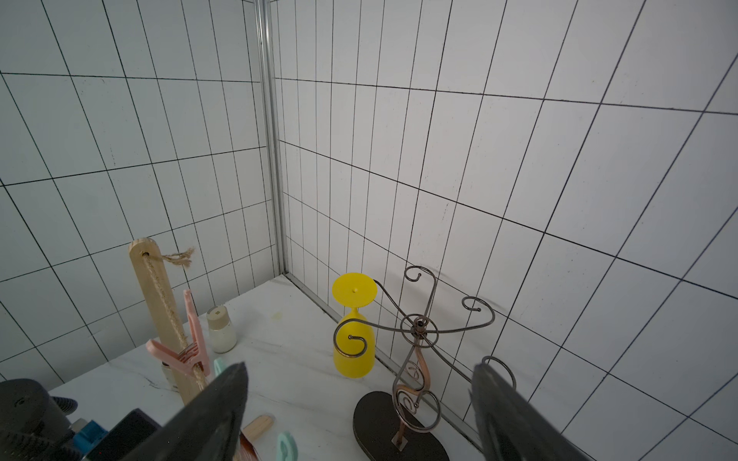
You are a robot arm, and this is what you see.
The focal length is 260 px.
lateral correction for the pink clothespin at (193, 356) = left
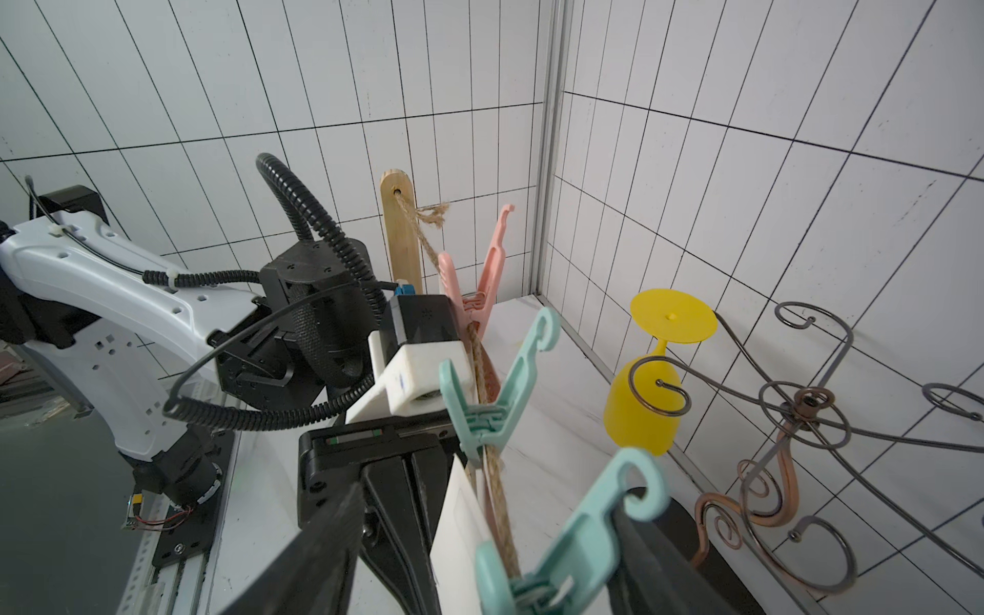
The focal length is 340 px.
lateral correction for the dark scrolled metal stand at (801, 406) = right
